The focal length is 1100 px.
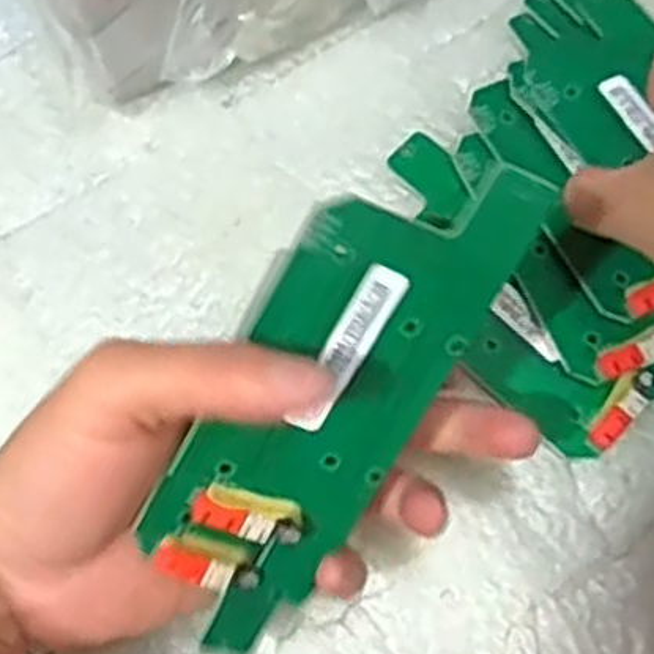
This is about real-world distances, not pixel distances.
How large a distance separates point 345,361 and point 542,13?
19.0cm

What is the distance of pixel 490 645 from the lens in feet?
1.137

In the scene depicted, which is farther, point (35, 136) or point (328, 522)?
point (35, 136)

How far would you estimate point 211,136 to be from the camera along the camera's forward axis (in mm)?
393

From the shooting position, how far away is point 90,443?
0.266 m

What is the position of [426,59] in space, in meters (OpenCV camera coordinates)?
(0.037, -0.100, 0.405)

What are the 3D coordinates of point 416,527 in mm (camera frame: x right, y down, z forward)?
(24, 54, 307)

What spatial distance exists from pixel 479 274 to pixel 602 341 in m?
0.104

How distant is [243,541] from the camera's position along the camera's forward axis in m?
0.307

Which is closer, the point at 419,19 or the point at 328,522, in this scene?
the point at 328,522

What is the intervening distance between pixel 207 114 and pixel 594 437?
17.5cm

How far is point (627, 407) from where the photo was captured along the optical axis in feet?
1.182

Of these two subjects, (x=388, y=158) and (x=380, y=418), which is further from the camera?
(x=388, y=158)

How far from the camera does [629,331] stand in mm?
365

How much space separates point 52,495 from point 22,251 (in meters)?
0.134

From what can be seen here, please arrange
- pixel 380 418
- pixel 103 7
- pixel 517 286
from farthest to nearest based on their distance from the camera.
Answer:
pixel 517 286 > pixel 103 7 > pixel 380 418

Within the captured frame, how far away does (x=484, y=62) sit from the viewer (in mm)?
403

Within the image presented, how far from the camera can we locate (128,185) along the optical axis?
15.26 inches

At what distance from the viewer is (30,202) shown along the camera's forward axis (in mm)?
385

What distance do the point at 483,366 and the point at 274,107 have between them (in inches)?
4.74

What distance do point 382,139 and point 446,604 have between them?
159 mm

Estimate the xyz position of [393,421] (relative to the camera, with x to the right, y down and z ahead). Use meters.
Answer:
(0.017, 0.024, 0.293)

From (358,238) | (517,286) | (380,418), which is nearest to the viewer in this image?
(358,238)
